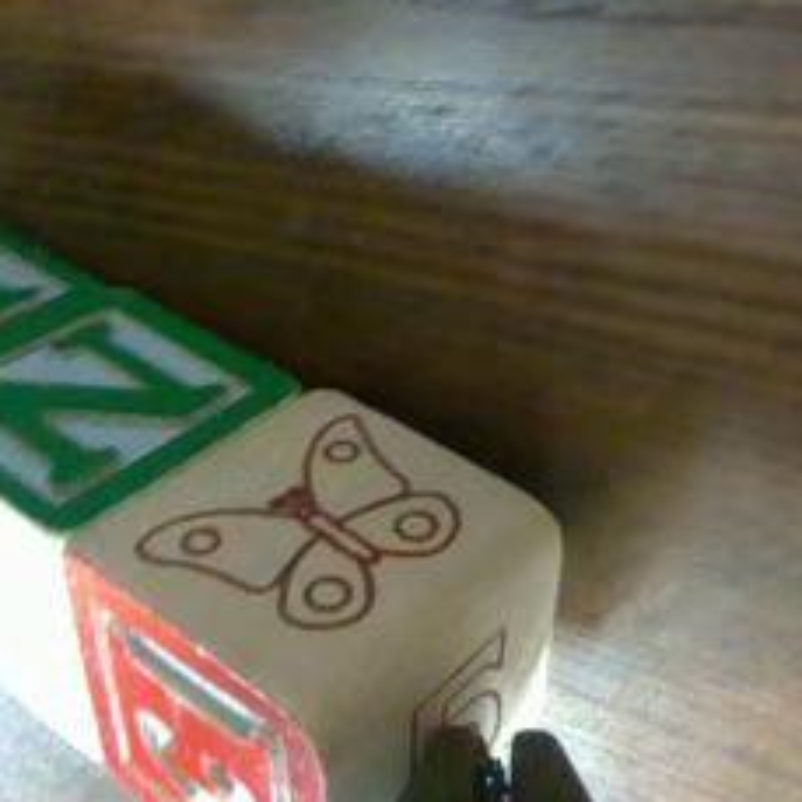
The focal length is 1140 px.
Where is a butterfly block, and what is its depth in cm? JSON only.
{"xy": [313, 593], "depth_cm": 8.9}
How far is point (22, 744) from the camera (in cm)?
21.9
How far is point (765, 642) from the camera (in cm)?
10.1
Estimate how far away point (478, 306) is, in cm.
10.1
